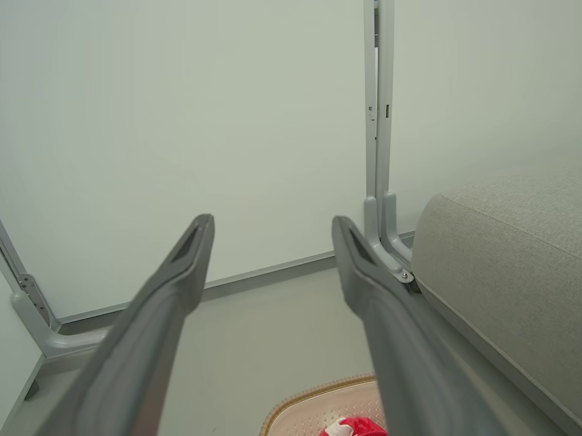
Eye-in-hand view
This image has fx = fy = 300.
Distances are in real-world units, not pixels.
(1) Distance of the spot at pixel column 200, row 146 relative to the spot at pixel column 558, row 305?
Solution: around 72.6 cm
(2) For this image, is the camera closer to the spot at pixel column 414, row 35 or not, when compared with the spot at pixel column 116, row 87? Return a boolean.
Solution: false
(3) Need to know if the spot at pixel column 148, row 359 is further from the camera than the spot at pixel column 325, row 361. Return a boolean.
Solution: false
(4) distance camera the spot at pixel column 217, row 411
Solution: around 60.5 cm
(5) Depth of the spot at pixel column 200, row 146 from the viewer?
Solution: around 71.5 cm
(6) Please tell me the depth of the spot at pixel column 558, row 305 as seen from the camera.
Solution: around 44.3 cm
